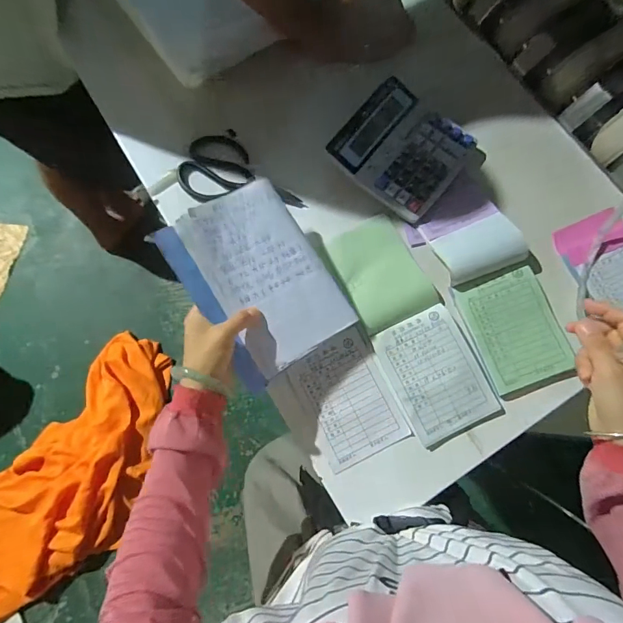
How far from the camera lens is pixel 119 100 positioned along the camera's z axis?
631 millimetres

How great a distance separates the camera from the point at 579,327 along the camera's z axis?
0.40 metres

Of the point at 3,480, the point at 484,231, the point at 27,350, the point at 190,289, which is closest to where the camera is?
the point at 190,289

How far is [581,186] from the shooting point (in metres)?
0.56

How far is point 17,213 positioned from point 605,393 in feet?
6.32

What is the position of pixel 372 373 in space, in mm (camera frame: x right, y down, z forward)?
(76, 78, 494)

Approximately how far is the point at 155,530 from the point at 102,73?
0.65m

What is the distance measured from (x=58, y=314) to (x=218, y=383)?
126.8 centimetres

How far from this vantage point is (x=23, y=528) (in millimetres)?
1217

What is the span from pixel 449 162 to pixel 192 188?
0.36 metres

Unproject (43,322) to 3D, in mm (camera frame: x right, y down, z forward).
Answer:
(-939, 40, 1378)

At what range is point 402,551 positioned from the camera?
33.3 cm

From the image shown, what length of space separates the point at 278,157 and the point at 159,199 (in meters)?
0.19

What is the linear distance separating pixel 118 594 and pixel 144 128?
635 mm

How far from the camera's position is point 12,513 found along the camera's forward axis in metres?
1.21

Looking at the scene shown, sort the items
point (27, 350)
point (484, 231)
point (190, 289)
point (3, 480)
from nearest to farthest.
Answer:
point (190, 289) < point (484, 231) < point (3, 480) < point (27, 350)

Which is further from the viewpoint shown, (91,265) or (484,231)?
(91,265)

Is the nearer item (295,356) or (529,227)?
(295,356)

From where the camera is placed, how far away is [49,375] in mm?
1340

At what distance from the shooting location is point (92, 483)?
1171mm

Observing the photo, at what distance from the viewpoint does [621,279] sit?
0.50 meters

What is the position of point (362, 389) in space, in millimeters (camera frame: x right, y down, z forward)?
(64, 97, 493)

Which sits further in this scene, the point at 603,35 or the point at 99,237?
the point at 99,237
